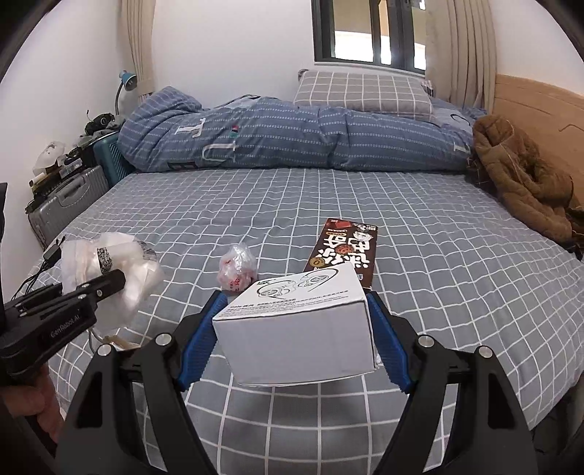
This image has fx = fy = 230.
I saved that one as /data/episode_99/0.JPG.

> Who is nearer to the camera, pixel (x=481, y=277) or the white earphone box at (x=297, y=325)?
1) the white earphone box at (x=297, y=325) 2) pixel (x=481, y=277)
1
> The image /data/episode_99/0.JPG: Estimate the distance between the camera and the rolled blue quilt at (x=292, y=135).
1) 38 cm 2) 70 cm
2
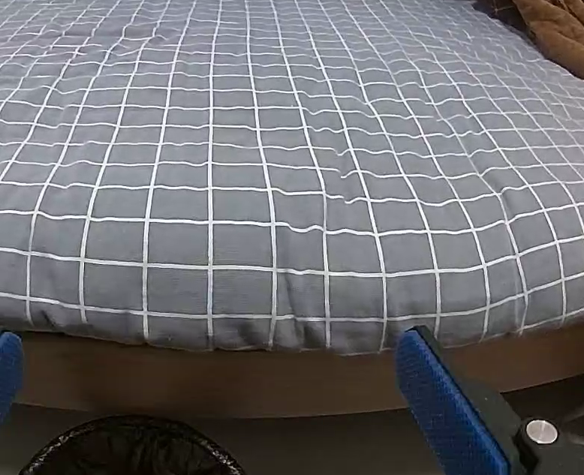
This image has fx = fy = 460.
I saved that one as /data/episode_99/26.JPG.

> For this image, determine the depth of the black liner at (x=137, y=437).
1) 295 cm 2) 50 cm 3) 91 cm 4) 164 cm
2
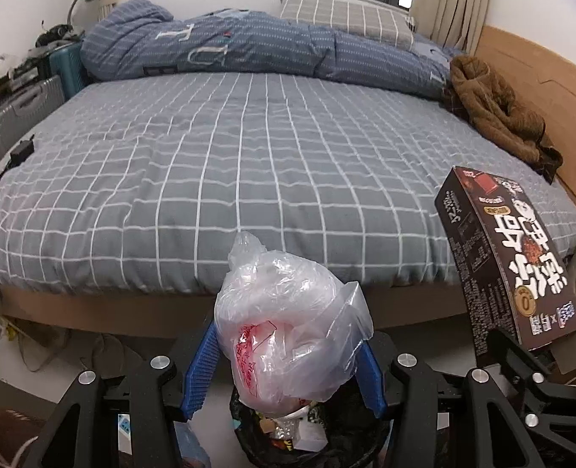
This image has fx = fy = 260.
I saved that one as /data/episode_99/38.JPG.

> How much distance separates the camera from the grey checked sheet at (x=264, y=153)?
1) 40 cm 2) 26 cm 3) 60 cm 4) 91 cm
1
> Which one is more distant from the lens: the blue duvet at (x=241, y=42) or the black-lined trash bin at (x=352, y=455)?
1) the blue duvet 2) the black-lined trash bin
1
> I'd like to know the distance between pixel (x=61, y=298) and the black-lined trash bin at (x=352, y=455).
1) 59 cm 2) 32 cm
1
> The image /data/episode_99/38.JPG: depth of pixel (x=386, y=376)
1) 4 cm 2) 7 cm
2
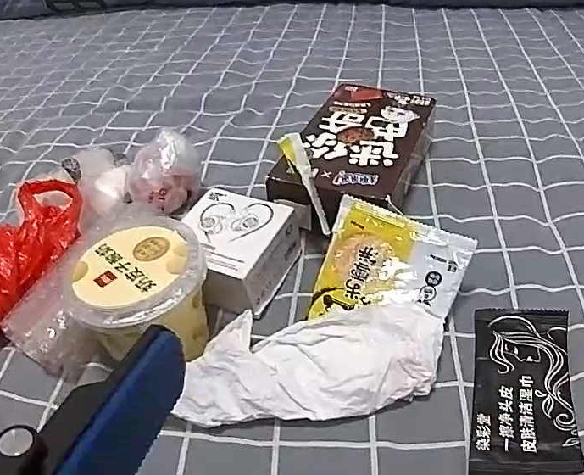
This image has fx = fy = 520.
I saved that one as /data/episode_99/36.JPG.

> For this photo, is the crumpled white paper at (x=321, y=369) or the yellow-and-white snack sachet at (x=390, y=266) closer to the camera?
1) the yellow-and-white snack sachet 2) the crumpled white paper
2
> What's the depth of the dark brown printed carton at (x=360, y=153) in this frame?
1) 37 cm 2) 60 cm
1
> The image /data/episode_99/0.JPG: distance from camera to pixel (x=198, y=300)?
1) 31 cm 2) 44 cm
1
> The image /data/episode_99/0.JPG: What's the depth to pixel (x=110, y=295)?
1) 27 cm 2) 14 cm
2
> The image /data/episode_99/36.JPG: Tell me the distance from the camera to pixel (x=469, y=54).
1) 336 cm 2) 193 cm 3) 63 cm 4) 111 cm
3
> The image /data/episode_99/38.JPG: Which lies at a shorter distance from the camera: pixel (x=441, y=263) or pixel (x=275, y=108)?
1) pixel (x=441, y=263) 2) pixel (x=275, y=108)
1
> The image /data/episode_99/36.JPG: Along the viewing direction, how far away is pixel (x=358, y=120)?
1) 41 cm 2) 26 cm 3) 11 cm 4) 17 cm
1
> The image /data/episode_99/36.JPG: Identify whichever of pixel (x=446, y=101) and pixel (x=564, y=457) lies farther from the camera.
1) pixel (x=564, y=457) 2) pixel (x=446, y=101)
2
